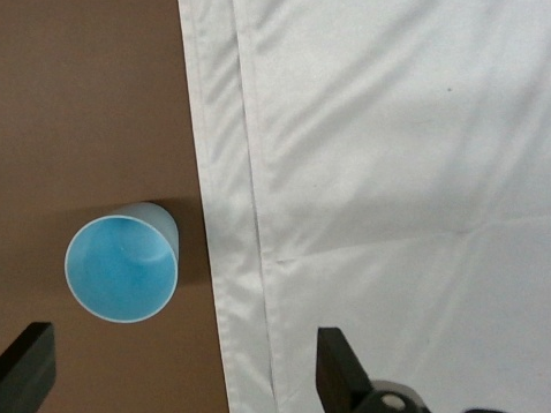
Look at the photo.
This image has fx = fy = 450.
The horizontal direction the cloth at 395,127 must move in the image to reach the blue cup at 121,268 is left.
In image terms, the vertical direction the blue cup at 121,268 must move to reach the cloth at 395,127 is up.
